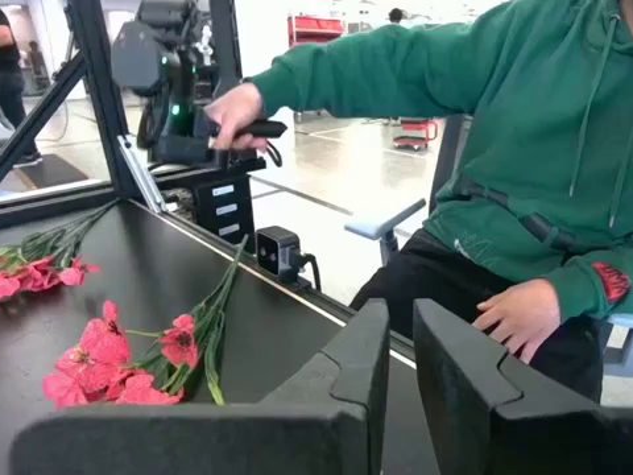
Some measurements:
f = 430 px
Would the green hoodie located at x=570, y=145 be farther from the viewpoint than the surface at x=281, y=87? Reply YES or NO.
NO.
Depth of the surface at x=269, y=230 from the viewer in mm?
475
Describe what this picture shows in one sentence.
A seated person in a green hoodie holds a black handled device beside a dark table with pink artificial-looking flowers on it, seen from behind a pair of dark gripper jaws.
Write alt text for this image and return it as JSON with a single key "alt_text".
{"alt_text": "Gripper view of pink flowers with green stems on a dark table, next to a seated person in a green hoodie holding a black device."}
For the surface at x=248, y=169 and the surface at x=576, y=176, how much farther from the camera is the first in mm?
414
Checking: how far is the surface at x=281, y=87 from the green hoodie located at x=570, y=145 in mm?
389
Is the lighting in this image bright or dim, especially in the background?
The lighting is bright, and parts of the background look washed out.
